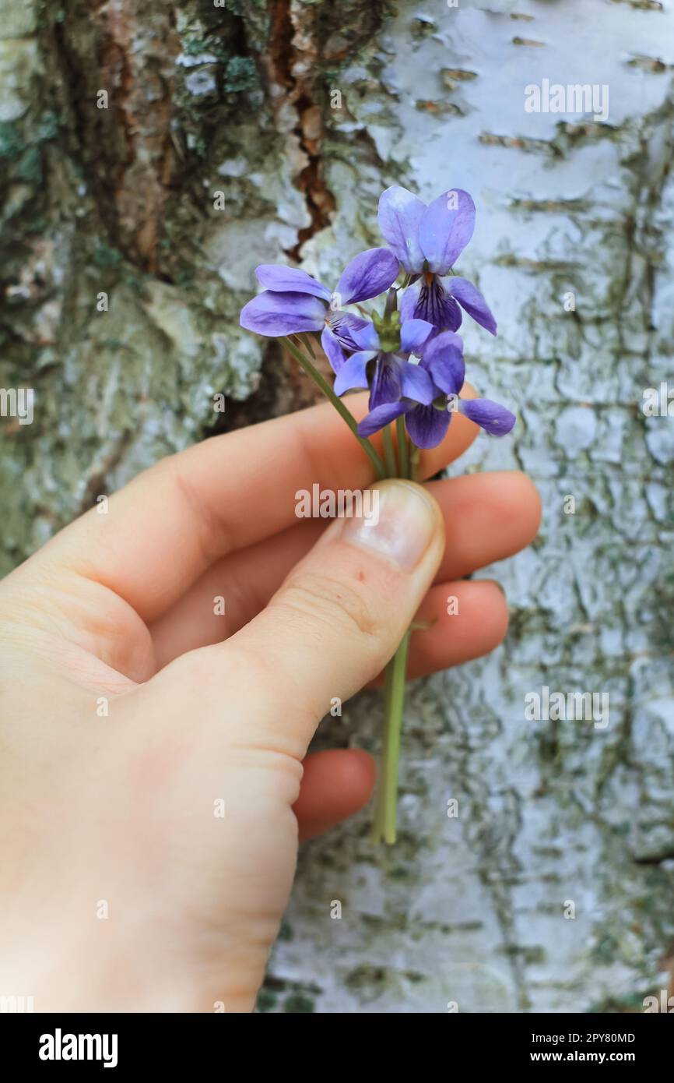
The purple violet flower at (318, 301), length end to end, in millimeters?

It comes to about 29mm.

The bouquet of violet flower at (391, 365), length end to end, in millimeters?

It comes to about 118mm.

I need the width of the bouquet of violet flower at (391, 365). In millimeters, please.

roughly 45mm

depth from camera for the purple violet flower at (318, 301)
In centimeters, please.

Depth: 21.2cm.

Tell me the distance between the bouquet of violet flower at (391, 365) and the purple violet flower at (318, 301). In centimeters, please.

Around 1.8cm, point to point.

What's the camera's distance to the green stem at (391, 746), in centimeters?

About 26.0cm.

